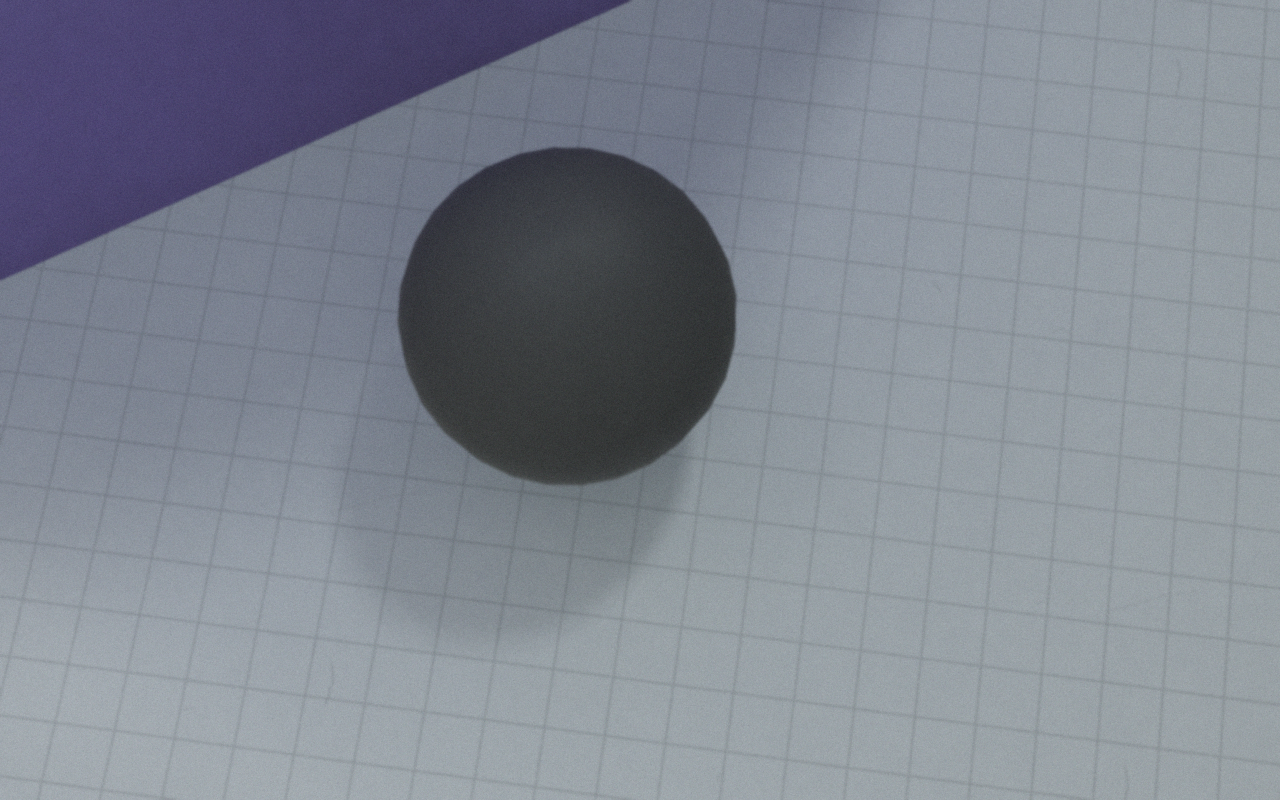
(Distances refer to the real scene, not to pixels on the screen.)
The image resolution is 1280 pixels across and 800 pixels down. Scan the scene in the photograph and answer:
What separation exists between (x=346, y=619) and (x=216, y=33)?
0.392 feet

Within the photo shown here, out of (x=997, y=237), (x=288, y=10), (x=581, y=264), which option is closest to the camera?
(x=581, y=264)

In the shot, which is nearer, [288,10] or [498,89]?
[288,10]

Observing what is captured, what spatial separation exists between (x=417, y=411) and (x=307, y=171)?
61 millimetres

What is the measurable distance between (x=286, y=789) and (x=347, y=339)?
9.6cm

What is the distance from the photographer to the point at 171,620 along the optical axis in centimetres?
54.2

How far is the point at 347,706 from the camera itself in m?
0.54

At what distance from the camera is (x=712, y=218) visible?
57.3 centimetres

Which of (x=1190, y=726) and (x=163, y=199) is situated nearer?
(x=1190, y=726)

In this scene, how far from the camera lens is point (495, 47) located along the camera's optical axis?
1.911 ft

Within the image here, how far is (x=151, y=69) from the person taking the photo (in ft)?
1.72

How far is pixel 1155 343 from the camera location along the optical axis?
56.2 cm

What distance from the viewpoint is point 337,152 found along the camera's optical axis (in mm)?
580

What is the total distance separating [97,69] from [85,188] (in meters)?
0.04

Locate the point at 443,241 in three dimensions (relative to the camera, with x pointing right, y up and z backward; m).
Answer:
(-0.037, 0.030, -0.509)

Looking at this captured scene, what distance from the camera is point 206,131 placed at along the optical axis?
21.89 inches

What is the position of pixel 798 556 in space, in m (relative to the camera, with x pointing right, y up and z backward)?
(0.032, -0.032, -0.545)
